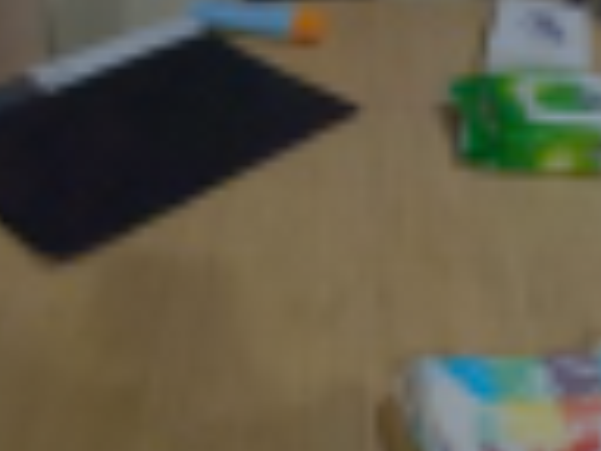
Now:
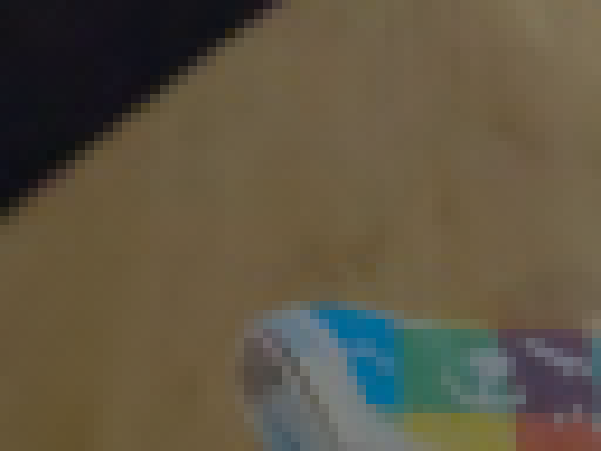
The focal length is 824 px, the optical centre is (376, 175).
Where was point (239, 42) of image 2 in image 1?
[248, 176]
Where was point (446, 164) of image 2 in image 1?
[385, 271]
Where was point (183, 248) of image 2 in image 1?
[208, 296]
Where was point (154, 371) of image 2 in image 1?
[188, 362]
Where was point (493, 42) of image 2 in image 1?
[424, 202]
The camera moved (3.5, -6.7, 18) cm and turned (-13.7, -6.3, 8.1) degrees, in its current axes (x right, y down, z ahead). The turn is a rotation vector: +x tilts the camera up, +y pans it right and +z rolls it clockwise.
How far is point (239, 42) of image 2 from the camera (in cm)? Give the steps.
Same point in image 1: (248, 176)
Lens distortion: small
Without the rotation = (248, 176) rotated by (13.7, 6.3, -8.1) degrees = (325, -11)
Parallax in x = 325 - 239 = 86 px
Pixels from centre = 325 - 376 = -51 px
Depth = (focal length · move right - pixels from centre · move ahead) / parallax = (824 · 3.5 - (-51) · 18) / 86 = (2884 - (-918)) / 86 = 3802 / 86 = 44.2 cm
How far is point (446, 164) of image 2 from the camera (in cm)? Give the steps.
Same point in image 1: (385, 271)
Lens distortion: small
Without the rotation = (385, 271) rotated by (13.7, 6.3, -8.1) degrees = (476, 65)
Parallax in y = 65 - 164 = -99 px
Pixels from centre = 65 - 175 = -110 px
Depth = (focal length · move down - pixels from centre · move ahead) / parallax = (824 · (-6.7) - (-110) · 18) / (-99) = (-5520.8 - (-1980)) / (-99) = -3540.8 / (-99) = 35.8 cm
